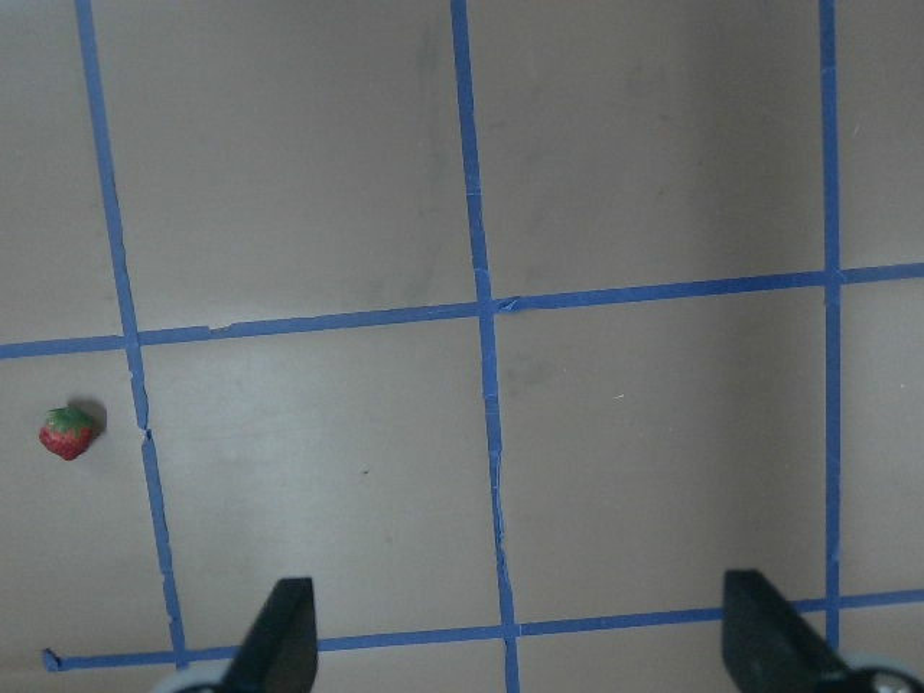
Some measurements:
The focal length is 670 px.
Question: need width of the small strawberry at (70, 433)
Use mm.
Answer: Somewhere near 33 millimetres.

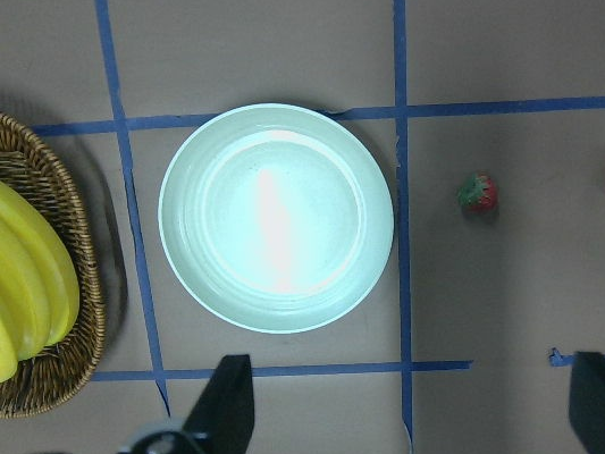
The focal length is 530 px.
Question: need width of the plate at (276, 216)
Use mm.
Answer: Somewhere near 198 millimetres.

